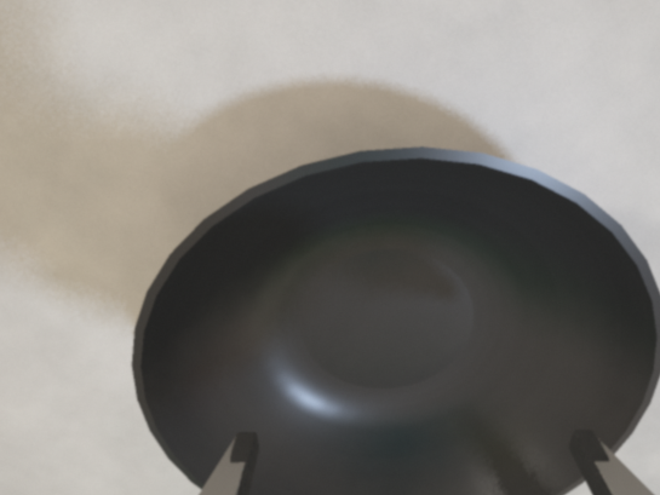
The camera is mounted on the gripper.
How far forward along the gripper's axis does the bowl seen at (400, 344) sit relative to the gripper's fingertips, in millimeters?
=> 61 millimeters
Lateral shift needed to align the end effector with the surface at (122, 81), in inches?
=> Left by 4 inches
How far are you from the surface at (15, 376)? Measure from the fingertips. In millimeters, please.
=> 196 millimeters
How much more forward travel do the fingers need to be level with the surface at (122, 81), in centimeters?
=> 6 centimeters
